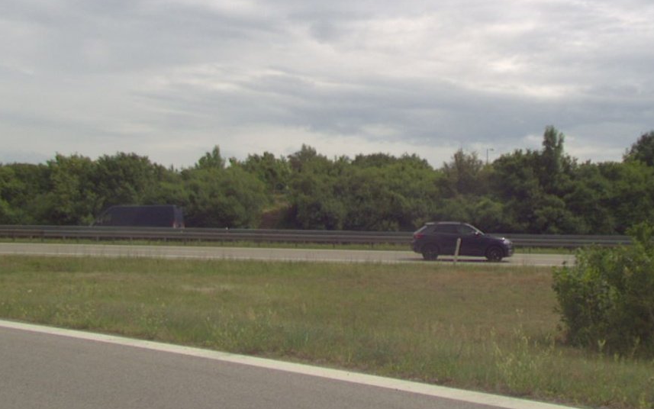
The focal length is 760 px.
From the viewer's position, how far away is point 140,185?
211 feet

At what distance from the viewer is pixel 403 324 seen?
1657 cm

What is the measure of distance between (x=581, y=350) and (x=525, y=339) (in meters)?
1.61

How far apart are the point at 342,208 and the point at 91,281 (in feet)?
124

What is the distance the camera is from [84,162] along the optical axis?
220ft

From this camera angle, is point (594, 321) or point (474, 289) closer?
point (594, 321)

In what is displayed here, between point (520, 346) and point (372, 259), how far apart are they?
688 inches

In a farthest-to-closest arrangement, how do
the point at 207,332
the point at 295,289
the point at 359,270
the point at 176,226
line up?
the point at 176,226 > the point at 359,270 > the point at 295,289 > the point at 207,332

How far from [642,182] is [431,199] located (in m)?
16.2

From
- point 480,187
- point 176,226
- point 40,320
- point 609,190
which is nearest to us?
point 40,320

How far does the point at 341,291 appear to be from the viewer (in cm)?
2160

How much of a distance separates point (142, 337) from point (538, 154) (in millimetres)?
54852

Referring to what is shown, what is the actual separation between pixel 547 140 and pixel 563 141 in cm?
125

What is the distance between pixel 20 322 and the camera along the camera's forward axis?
1116cm

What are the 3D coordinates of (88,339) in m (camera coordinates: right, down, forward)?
(-2.91, 1.61, 9.36)

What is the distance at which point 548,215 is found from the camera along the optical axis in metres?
56.3

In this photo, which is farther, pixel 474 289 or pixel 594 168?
pixel 594 168

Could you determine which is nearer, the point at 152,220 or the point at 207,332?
the point at 207,332

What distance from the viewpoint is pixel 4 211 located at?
61.6 m

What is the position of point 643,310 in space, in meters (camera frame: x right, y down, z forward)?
(5.46, 1.78, 13.03)

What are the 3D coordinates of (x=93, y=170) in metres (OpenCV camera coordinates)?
(-19.79, -2.82, 65.11)

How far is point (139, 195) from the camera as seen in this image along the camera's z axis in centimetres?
6360

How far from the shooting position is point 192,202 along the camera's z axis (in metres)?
60.1
